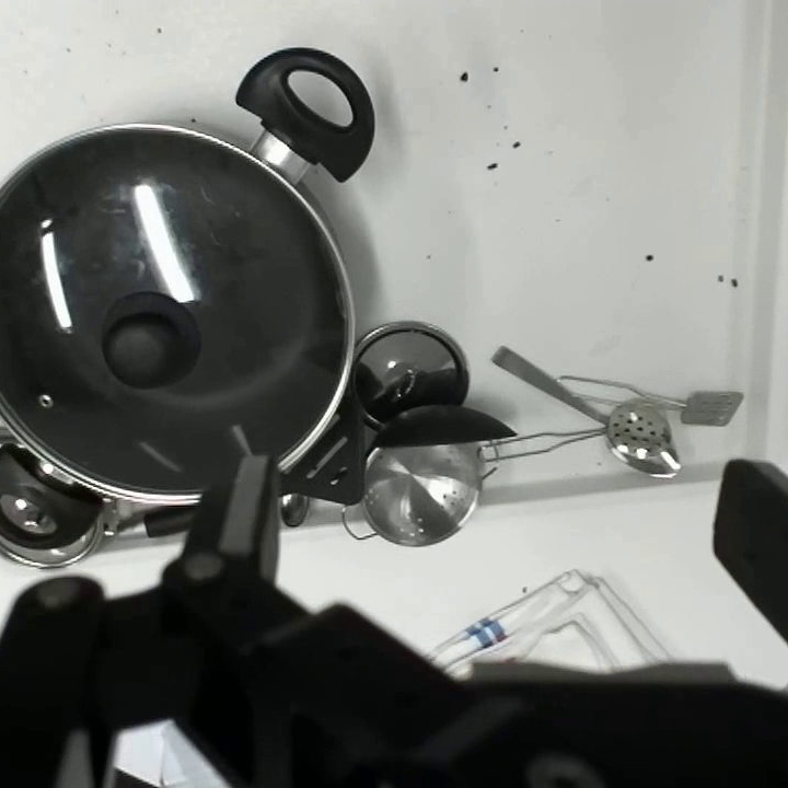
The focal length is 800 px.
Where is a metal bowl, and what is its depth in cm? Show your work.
Pixel: (418, 495)
Edge pixels: (362, 499), (480, 492)
Apparent span = √((480 − 362)² + (499 − 492)²) = 118 px
True span ≈ 8.7 cm
Distance from the camera = focal length × true span ÷ apparent span = 800 × 8.7 ÷ 118 = 59.0 cm
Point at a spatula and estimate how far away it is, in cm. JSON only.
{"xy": [711, 409], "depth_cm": 61.6}
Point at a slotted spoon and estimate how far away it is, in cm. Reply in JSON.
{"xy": [640, 433], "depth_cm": 60.1}
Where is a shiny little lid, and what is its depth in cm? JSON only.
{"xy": [412, 361], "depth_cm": 60.9}
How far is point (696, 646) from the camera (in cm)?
69.7
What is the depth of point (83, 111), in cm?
55.6
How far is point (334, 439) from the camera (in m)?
0.601
